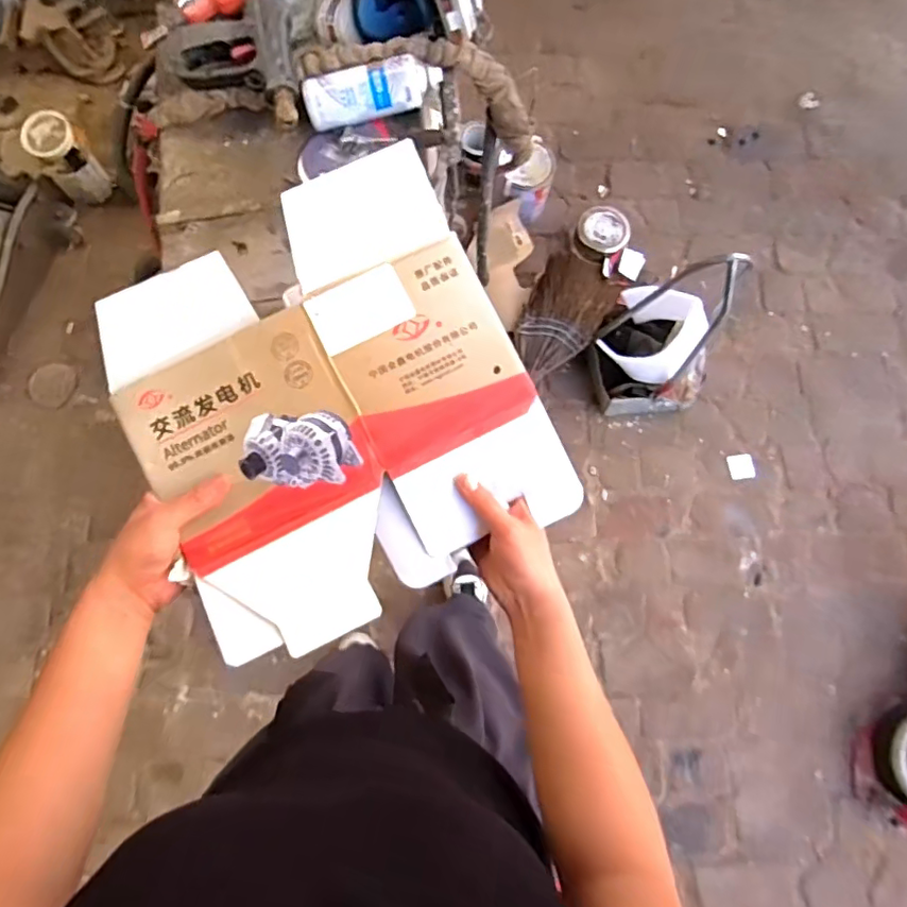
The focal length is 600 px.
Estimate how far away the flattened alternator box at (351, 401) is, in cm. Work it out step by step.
Edge pixels: (196, 258), (375, 620)
Physical size ≈ 32.9 cm
Size in the image = √((375 − 196)² + (620 − 258)²) = 404 px
Distance = focal length × physical size / size in the image = 600 × 32.9 / 404 = 48.9 cm
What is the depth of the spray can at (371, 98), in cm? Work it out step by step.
Edge pixels: (304, 108), (442, 74)
Physical size ≈ 19.1 cm
Size in the image = √((442 − 304)² + (108 − 74)²) = 142 px
Distance = focal length × physical size / size in the image = 600 × 19.1 / 142 = 80.7 cm
